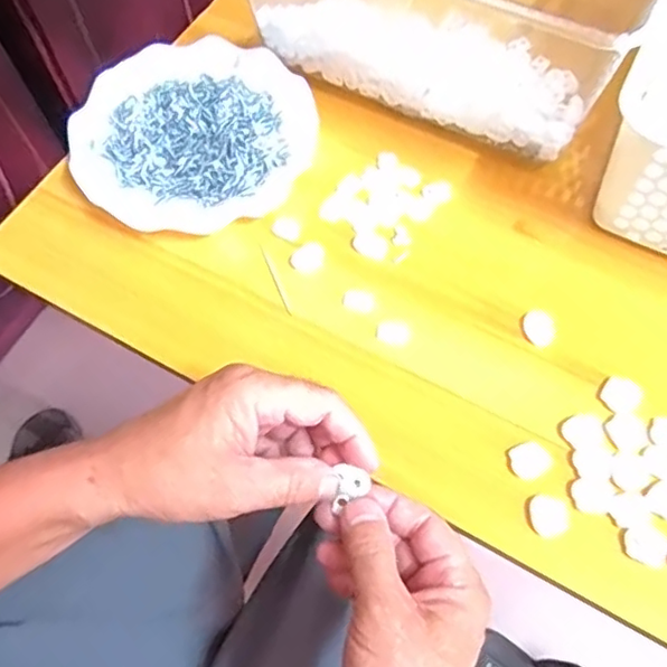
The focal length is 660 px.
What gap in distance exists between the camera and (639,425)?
407 mm

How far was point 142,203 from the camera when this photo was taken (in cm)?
48.6

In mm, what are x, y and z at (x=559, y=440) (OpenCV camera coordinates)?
(139, 66, 407)

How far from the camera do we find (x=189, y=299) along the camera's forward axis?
18.10 inches

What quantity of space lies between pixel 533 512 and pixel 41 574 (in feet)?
1.10

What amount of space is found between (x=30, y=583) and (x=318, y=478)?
0.843 feet

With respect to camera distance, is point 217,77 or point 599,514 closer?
point 599,514

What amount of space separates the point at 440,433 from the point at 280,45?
33.3 cm

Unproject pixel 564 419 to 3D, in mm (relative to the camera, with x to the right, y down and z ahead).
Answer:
(145, 54, 412)

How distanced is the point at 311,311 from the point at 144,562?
21.5 cm

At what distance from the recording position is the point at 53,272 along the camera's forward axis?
0.48 meters

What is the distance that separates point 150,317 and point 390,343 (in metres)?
0.17

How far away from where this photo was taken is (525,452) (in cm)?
40.1

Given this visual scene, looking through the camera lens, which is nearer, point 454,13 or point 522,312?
point 522,312

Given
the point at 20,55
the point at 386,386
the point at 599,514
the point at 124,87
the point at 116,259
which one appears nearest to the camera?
the point at 599,514

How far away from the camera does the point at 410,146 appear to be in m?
0.51

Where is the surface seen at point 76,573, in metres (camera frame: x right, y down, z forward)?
(-0.179, 0.167, 0.458)

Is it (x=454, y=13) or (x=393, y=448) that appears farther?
(x=454, y=13)

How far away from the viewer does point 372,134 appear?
1.706 ft

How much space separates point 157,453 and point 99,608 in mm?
205

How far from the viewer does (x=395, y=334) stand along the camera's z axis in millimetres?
443

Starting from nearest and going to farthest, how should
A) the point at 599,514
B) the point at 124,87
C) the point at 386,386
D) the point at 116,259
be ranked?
the point at 599,514
the point at 386,386
the point at 116,259
the point at 124,87

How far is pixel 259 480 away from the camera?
0.32m
